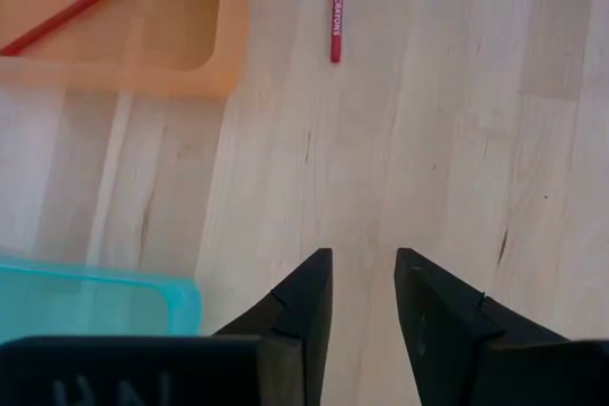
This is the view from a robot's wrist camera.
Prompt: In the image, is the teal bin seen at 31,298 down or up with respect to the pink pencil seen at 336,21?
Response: down

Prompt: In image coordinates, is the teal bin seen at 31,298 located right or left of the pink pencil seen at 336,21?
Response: left

